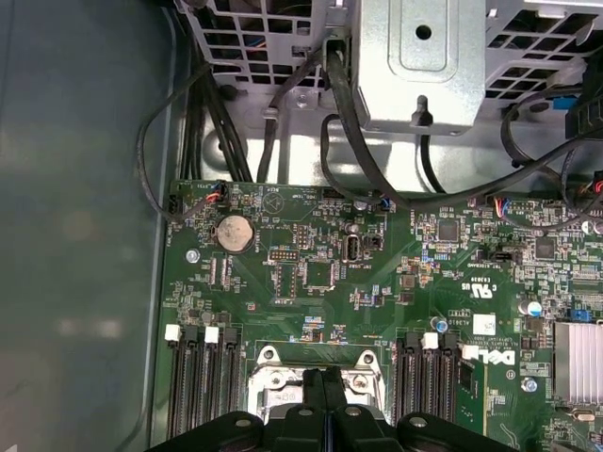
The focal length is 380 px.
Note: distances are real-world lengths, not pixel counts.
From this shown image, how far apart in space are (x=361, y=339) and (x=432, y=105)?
0.132 meters

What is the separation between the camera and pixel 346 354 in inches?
8.34

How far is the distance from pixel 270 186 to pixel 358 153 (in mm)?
73

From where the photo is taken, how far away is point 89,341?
0.142 meters

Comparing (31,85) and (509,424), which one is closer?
(31,85)

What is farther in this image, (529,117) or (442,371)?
(529,117)

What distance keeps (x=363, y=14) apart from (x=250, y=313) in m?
0.157

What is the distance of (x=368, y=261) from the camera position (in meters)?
0.216

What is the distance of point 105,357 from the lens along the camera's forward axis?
157 millimetres

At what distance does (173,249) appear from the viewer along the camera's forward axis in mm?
215

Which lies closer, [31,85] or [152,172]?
[31,85]

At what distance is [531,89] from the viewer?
0.716 ft

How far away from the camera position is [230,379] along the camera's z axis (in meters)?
0.207

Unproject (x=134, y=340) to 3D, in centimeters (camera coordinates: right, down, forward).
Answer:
(-8.3, 5.5, 18.6)

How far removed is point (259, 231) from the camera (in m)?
0.217

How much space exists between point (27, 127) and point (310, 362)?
170 mm

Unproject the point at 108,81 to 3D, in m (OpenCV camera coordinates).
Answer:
(-0.077, -0.060, 0.149)
